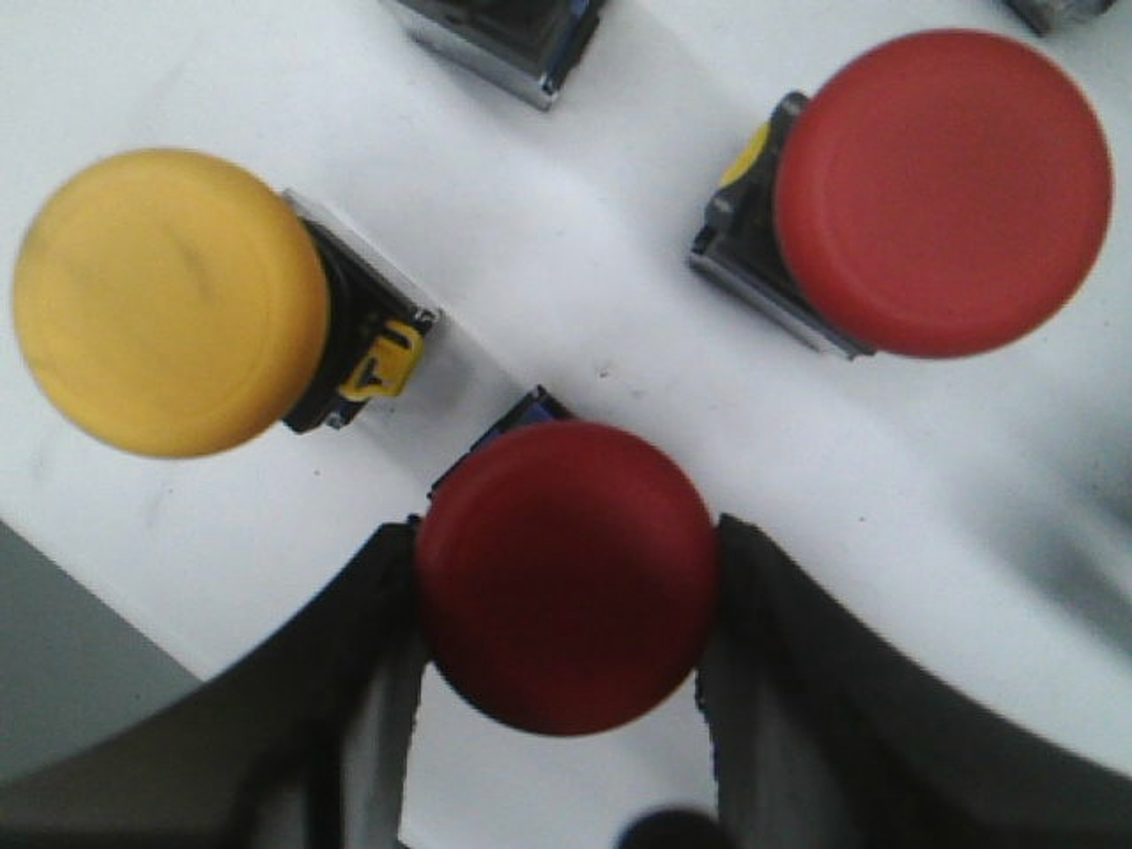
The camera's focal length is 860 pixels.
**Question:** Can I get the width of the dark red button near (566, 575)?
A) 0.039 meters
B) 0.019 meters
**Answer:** A)

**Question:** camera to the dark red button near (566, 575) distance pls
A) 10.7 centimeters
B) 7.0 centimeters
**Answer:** A)

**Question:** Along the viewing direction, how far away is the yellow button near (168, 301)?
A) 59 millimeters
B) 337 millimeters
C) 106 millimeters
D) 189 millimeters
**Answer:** C)

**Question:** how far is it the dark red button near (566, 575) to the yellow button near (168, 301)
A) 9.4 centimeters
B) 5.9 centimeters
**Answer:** B)

